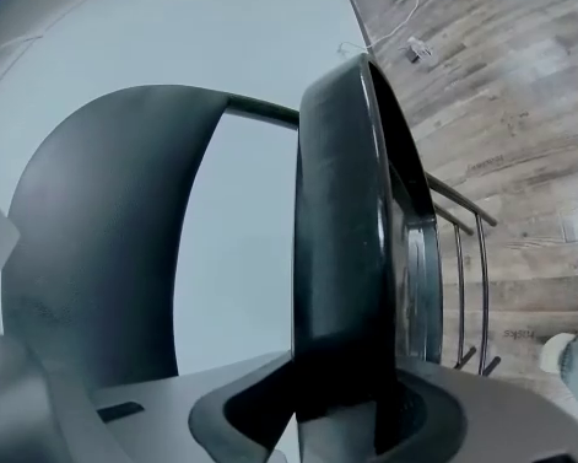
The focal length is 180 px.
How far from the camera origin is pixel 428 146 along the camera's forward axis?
662mm

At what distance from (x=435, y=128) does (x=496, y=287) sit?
0.728 m

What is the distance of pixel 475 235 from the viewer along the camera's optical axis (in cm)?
45.7

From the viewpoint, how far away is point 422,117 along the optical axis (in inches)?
28.16

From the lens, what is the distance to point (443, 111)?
0.609 m

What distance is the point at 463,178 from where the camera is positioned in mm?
512

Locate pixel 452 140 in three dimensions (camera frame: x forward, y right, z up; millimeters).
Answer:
(567, 651, 411)

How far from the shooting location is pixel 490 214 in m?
0.421

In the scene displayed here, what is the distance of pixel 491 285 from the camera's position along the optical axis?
37.5 cm

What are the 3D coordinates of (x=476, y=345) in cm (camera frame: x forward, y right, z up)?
(35.7, 62.8, -37.5)

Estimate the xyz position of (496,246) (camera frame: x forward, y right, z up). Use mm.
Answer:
(386, 679, -23)

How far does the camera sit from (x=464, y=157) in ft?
1.685

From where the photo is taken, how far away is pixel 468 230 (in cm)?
47.5
